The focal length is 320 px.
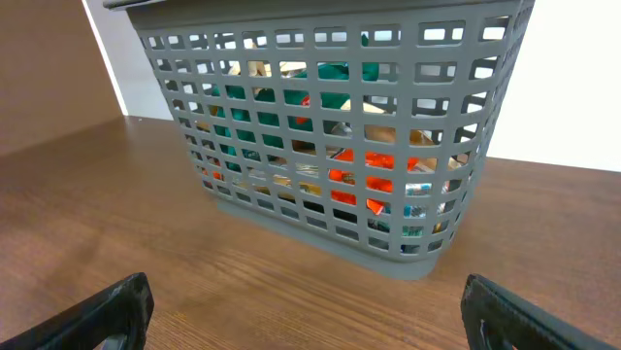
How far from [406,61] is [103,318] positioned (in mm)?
197

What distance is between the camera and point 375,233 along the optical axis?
11.75 inches

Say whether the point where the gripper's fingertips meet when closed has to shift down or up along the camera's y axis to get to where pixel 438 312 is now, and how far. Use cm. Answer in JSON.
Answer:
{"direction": "down", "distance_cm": 9.4}

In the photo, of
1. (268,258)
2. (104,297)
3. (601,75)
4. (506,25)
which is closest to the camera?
(104,297)

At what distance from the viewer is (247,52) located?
269 millimetres

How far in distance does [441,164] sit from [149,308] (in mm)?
212

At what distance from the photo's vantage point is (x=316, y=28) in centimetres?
22.0

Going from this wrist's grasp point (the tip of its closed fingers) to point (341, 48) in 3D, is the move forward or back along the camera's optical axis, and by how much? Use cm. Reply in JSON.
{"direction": "forward", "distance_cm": 12.2}

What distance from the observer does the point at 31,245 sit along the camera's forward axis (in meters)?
0.431

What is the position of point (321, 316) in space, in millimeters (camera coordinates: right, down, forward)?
(13, 135, 298)

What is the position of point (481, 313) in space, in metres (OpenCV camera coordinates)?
(0.047, 0.038, 0.085)

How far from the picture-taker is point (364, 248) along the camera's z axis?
32.0 centimetres

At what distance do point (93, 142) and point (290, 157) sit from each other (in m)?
0.739

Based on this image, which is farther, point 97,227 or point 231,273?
point 97,227

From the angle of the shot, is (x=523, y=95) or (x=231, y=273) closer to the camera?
(x=231, y=273)

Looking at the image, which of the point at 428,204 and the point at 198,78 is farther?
the point at 198,78

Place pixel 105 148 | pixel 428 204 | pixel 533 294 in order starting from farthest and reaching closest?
pixel 105 148
pixel 533 294
pixel 428 204

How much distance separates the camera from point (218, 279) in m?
0.350

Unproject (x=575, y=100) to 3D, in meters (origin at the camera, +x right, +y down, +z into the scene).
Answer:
(0.406, -0.111, 0.472)

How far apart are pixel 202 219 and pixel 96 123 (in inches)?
29.03

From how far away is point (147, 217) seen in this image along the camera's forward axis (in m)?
0.473

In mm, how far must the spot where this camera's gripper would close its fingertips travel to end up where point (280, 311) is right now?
234

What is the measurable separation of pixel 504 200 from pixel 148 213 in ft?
1.712

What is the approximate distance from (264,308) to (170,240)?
18.2 cm

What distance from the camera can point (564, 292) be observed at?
299 millimetres

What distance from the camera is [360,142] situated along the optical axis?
250 millimetres

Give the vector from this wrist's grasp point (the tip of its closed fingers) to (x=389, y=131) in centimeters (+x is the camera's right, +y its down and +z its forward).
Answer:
(6.2, -6.7, 14.5)
